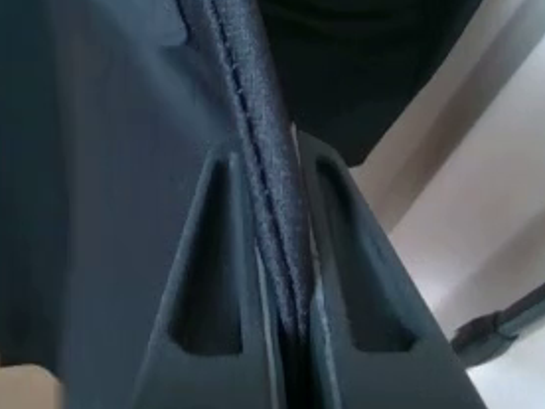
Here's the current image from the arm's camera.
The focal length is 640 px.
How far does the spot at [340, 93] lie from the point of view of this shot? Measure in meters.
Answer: Depth: 0.642 m.
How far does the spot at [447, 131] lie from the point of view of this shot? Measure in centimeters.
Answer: 73.3 cm from the camera.
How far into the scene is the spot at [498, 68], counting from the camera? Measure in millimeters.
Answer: 646 mm or so.
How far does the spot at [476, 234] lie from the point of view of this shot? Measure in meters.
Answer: Roughly 0.790 m.
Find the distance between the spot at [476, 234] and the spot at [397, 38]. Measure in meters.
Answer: Roughly 0.302 m in a straight line.
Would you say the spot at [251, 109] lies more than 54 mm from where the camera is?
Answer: yes
